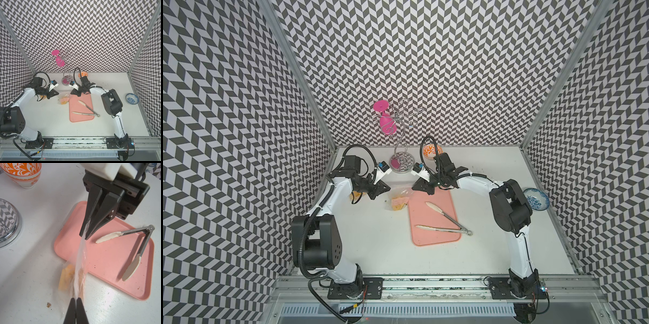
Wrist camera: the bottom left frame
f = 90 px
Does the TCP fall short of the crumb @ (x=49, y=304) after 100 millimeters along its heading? no
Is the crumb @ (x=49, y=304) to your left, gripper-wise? yes
